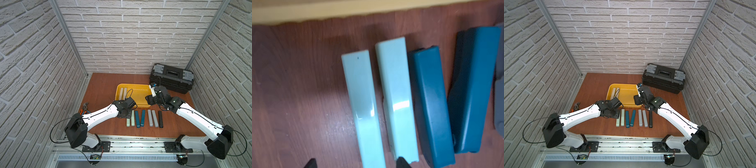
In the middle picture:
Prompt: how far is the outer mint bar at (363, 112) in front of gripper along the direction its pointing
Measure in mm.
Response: about 52 mm

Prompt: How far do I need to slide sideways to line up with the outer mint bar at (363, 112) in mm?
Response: right: 5 mm

